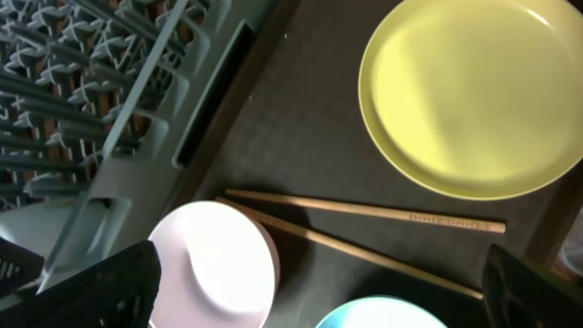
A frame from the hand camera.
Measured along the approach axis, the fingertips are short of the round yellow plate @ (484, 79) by 0.213 metres.
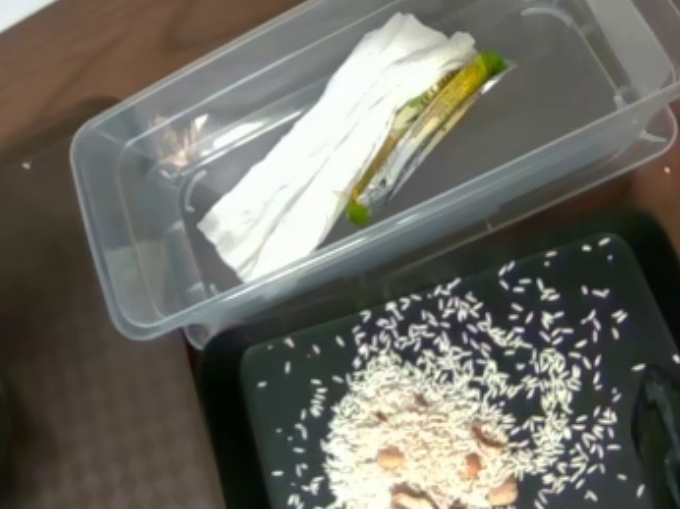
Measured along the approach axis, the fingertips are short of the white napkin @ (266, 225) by 0.287 metres.
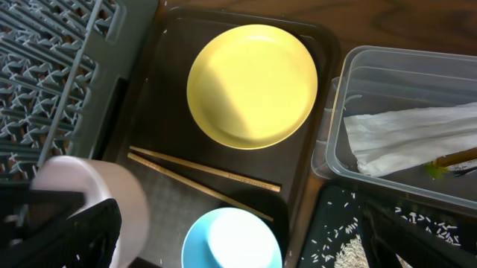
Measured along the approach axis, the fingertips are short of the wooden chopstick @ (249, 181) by 0.208 metres.
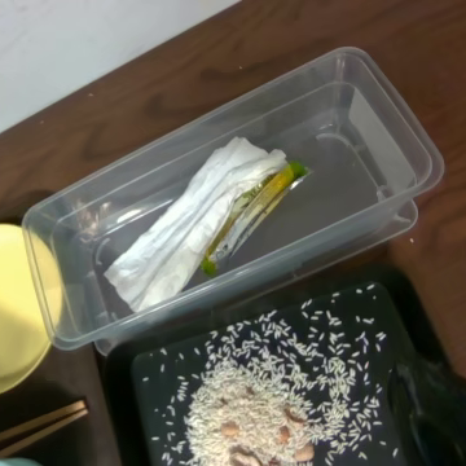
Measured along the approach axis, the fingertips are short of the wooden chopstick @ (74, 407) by 0.232 metres.
